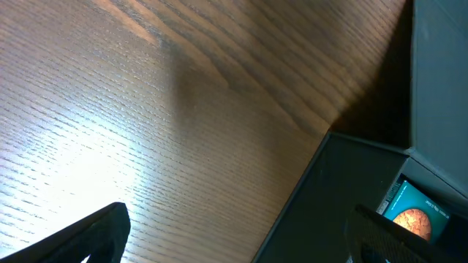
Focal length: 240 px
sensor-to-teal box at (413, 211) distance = 21.6 cm
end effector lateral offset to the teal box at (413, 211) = 16.4 cm right
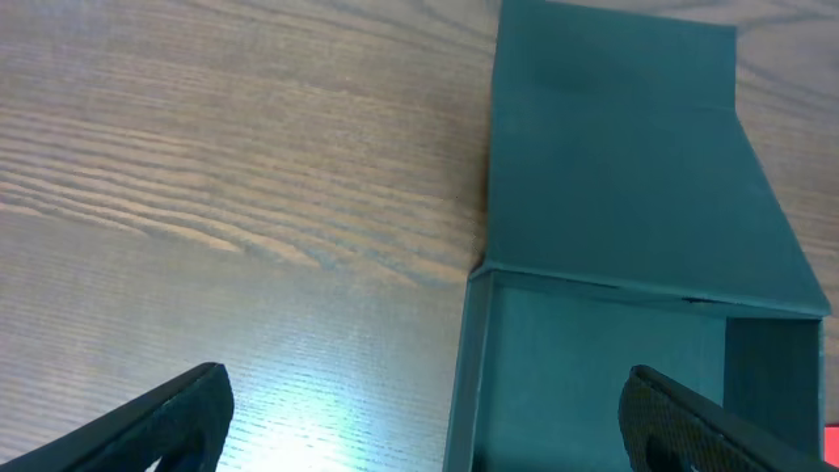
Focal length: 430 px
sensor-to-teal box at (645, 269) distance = 25.1 cm
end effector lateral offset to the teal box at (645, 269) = 13.2 cm right
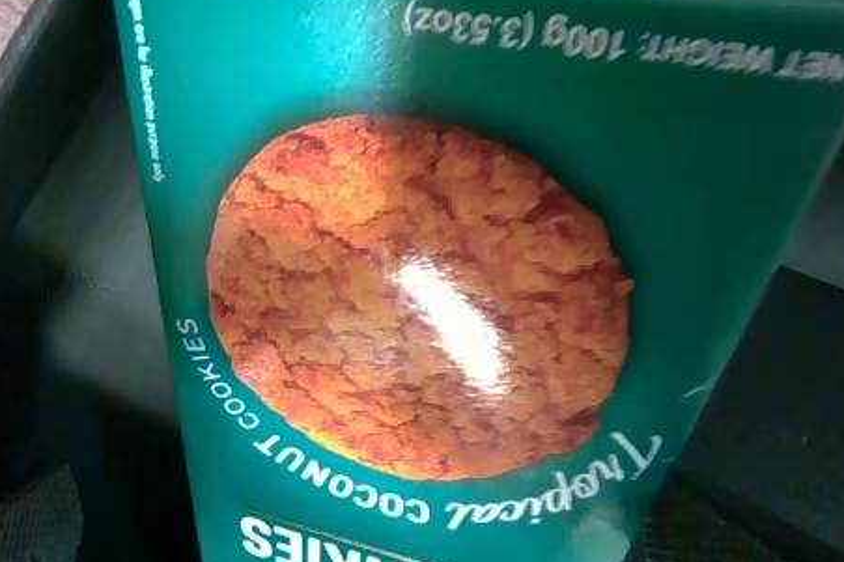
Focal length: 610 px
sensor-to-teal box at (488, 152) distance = 7.0 cm
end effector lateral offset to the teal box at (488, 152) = 1.6 cm right
